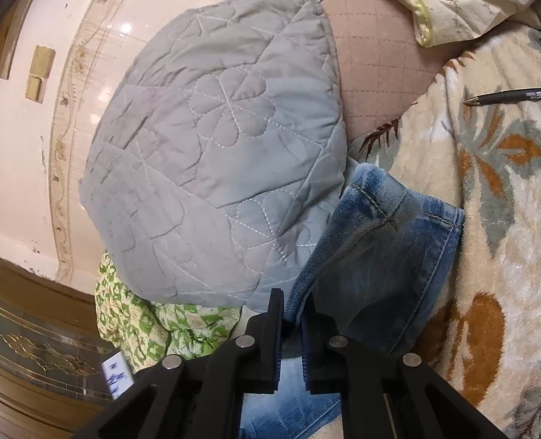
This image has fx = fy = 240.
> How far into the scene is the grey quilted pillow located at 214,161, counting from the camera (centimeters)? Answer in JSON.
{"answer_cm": 20.0}
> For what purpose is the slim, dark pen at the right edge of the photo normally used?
It is normally used for writing.
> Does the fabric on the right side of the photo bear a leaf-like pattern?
Yes, the fabric on the right side bears a leaf-like pattern.
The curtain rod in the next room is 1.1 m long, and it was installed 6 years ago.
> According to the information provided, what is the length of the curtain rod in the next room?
The curtain rod in the next room is 1.1 m long.
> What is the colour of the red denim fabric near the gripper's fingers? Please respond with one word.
Blue
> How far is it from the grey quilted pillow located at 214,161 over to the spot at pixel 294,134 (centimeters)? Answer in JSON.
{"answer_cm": 7.2}
